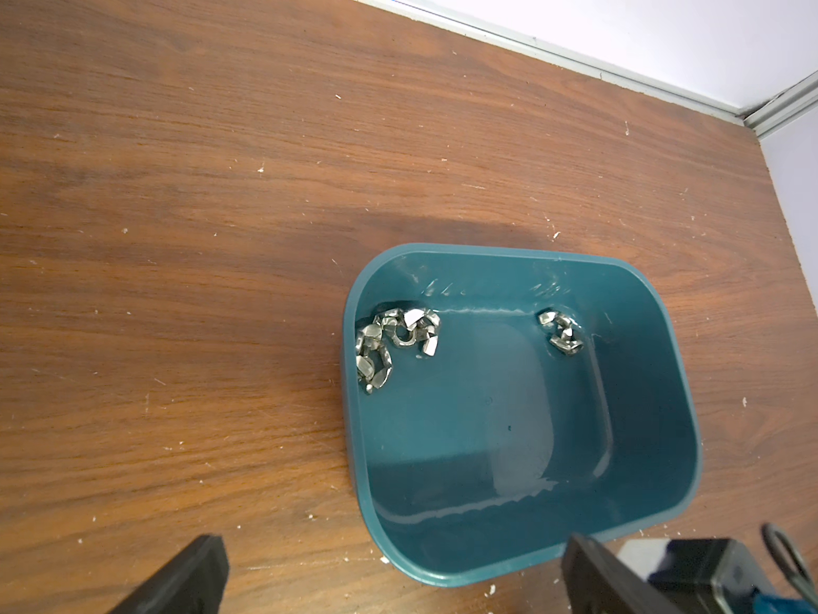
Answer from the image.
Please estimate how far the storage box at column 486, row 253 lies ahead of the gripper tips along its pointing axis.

About 0.151 m, forward only.

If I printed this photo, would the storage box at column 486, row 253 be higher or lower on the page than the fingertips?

In the photo, the storage box at column 486, row 253 appears higher than the fingertips.

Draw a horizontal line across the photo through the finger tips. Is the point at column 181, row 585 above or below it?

In the photo, the point at column 181, row 585 is below the finger tips.

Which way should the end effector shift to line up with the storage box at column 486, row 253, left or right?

Right, no doubt.

